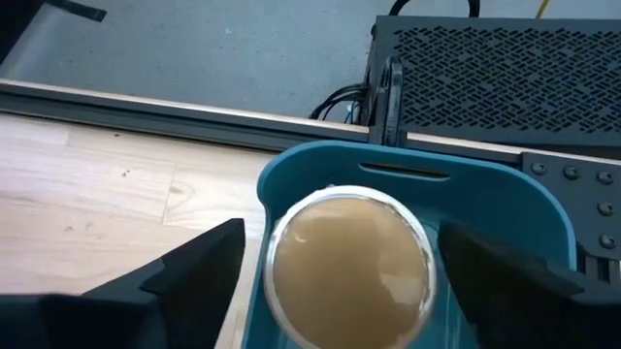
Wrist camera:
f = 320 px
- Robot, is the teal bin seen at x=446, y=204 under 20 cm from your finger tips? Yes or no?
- yes
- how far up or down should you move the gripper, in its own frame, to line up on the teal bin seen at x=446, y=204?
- down: 2.6 cm
